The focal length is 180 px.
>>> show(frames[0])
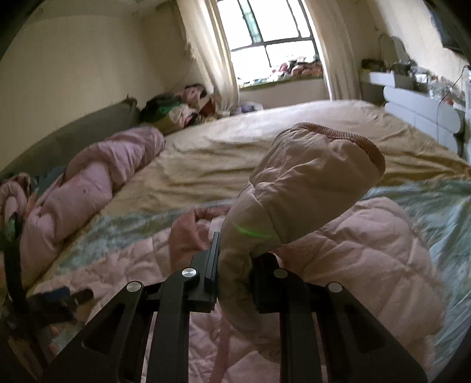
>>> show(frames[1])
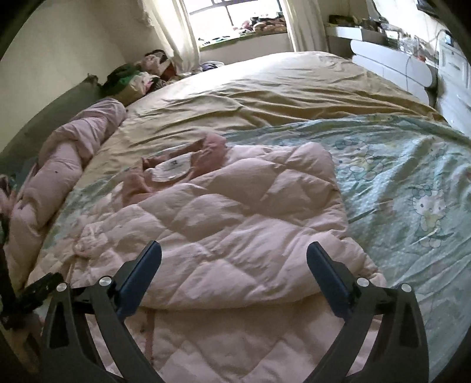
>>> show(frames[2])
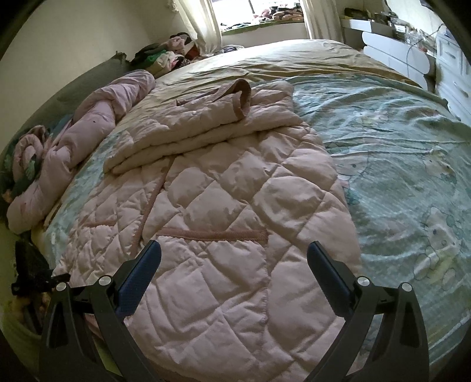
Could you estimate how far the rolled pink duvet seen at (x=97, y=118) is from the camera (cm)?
73.3 cm or so.
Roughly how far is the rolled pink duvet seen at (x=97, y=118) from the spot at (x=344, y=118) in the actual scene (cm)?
The distance is about 111.9 cm.
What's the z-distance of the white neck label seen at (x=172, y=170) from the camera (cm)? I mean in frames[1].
Its depth is about 34.7 cm.
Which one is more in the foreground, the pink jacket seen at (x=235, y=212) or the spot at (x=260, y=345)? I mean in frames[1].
The spot at (x=260, y=345) is closer.
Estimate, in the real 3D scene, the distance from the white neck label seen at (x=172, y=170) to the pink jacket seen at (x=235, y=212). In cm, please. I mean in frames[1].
Looks like 20.0 cm.
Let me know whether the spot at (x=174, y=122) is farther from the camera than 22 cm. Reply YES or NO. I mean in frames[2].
YES
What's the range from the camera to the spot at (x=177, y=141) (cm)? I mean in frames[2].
Maybe 33.1 cm.
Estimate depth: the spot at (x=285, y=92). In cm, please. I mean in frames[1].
Around 46.9 cm.
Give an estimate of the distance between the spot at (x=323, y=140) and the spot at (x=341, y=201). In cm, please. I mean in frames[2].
Best guess: 15.0 cm.
